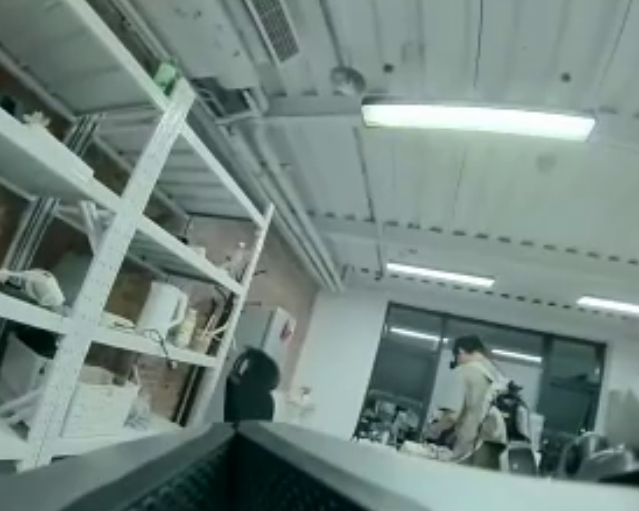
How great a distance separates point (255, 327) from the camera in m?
2.54

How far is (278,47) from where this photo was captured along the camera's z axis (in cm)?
166.8

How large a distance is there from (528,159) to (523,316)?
3.53 metres

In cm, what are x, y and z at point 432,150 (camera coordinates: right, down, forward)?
(87.8, -78.5, 267.3)

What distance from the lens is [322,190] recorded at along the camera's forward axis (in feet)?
11.66

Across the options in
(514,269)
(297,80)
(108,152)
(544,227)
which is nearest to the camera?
(108,152)

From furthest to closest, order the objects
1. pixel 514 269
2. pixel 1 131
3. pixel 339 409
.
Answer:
1. pixel 339 409
2. pixel 514 269
3. pixel 1 131

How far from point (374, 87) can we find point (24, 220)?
6.957 feet

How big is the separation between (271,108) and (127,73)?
1.51 meters

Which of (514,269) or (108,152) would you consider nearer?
(108,152)

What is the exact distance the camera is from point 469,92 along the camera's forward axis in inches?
81.19

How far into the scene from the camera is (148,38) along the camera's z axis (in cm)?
152.4

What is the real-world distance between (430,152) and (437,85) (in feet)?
2.28

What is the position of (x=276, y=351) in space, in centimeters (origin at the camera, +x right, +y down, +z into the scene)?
(-31.8, 74.9, 269.8)

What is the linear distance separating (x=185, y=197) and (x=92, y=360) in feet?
3.59

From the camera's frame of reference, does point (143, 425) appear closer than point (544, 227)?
Yes

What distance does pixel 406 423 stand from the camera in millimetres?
4938

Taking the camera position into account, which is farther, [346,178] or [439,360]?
[439,360]

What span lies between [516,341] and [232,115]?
5319 millimetres

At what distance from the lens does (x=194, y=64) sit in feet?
5.85

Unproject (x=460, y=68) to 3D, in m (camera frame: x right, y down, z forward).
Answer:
(0.858, -1.058, 1.925)

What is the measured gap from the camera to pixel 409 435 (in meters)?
4.87

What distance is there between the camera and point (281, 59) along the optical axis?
1717 millimetres
